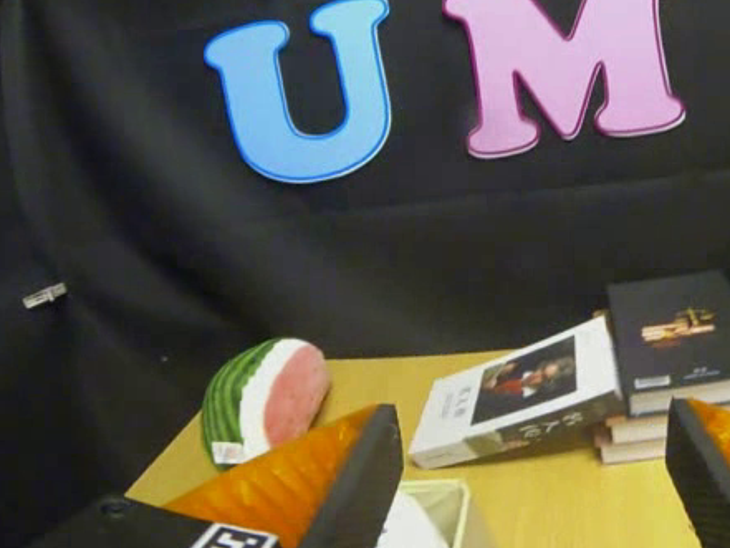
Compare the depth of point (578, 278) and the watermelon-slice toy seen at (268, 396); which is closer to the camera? The watermelon-slice toy seen at (268, 396).
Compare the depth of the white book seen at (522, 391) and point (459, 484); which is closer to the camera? Point (459, 484).
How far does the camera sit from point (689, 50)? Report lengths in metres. Roughly 0.70 metres from the viewpoint.
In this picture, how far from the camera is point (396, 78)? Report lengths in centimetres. Somewhere near 84 centimetres.
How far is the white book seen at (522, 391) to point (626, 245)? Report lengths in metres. About 0.44 metres, straight-line.
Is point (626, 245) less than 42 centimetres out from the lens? no
